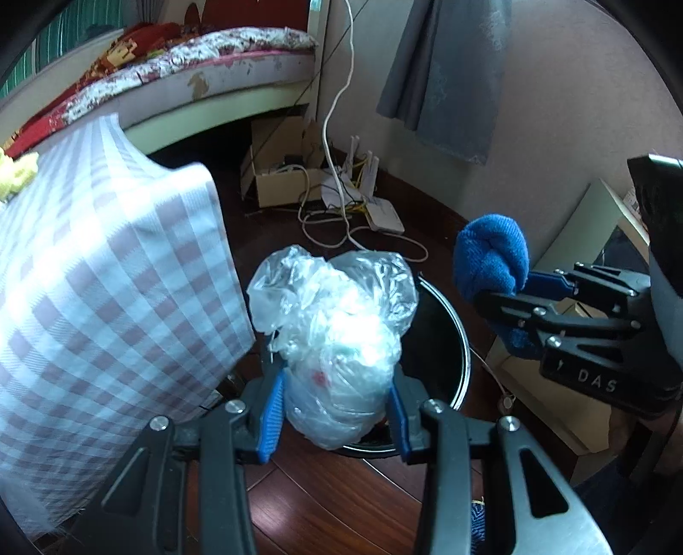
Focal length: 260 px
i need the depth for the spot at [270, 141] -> Around 81.7 cm.
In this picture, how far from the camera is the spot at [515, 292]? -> Its depth is about 13.6 cm.
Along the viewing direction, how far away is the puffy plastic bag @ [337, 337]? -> Roughly 9.2 cm from the viewpoint.
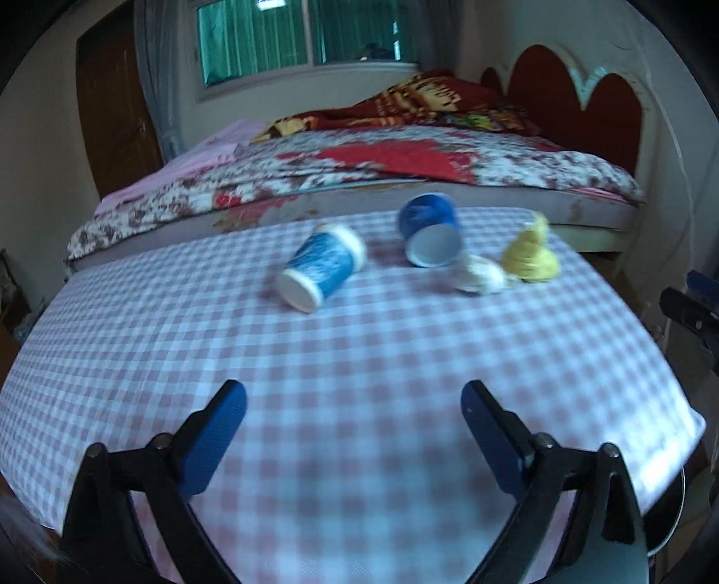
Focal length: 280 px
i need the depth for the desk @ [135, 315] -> Around 31.0 cm.
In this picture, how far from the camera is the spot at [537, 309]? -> Its depth is about 25.3 cm.
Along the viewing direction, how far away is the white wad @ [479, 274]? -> Roughly 24.8 cm from the viewpoint.
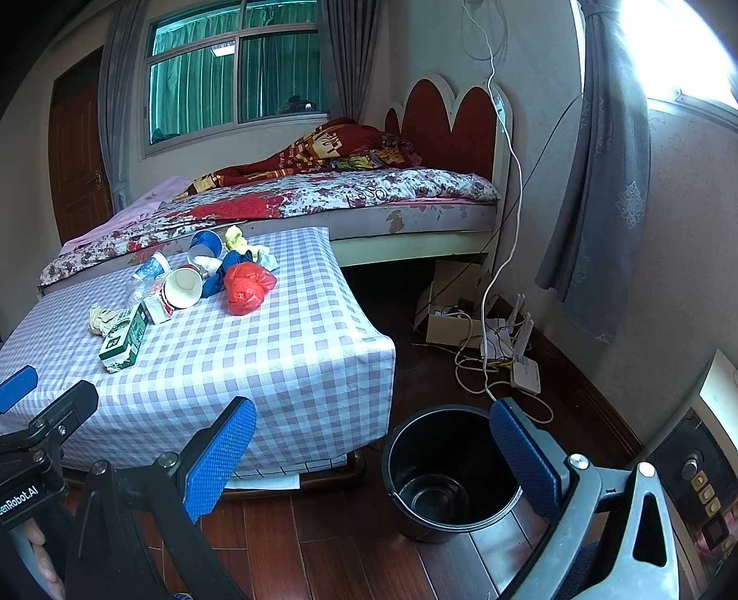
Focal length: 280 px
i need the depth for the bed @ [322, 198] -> Around 80.0 cm.
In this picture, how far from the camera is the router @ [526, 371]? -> Its depth is about 82.0 cm.
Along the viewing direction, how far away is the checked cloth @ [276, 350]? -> Roughly 32.0 cm from the viewpoint.
